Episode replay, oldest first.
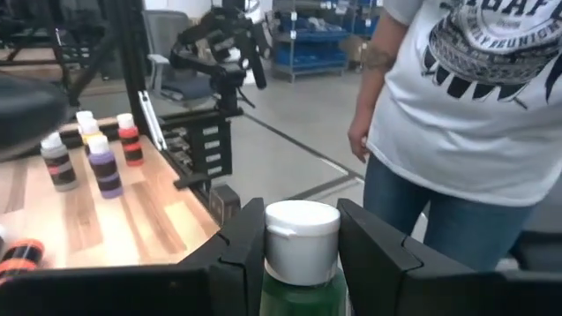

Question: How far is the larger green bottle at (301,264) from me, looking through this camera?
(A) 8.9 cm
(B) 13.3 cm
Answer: A

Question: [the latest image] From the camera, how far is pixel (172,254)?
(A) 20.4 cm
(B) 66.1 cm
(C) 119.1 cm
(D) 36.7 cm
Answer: D

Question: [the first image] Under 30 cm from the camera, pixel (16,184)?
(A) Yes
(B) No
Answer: B

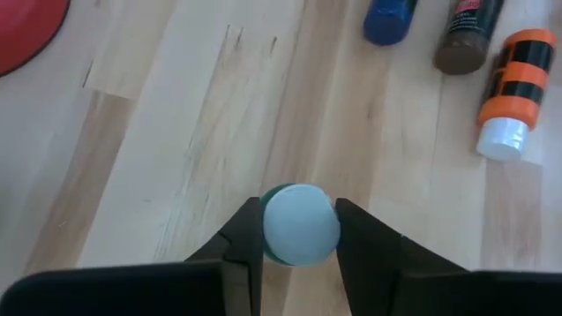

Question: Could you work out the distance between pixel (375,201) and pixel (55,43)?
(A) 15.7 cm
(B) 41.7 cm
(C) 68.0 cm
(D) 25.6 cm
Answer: D

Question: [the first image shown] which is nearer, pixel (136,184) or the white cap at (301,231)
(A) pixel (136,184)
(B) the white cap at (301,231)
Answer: B

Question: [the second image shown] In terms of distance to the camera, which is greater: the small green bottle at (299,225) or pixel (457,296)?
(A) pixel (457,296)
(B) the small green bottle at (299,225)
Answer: B

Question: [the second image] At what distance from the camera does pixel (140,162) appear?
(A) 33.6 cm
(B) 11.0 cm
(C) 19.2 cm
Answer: C

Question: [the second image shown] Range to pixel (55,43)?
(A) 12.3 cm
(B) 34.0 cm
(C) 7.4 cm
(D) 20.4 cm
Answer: D

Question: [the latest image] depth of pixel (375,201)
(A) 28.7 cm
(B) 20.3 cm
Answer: B

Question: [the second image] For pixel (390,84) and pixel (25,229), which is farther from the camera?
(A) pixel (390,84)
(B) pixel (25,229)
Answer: A

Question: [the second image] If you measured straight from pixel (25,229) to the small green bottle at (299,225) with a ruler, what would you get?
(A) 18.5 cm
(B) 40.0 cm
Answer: A

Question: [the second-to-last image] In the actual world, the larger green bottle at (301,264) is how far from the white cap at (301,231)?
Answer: 1.0 cm.

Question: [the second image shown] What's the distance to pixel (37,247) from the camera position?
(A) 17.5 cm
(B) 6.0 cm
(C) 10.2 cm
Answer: A

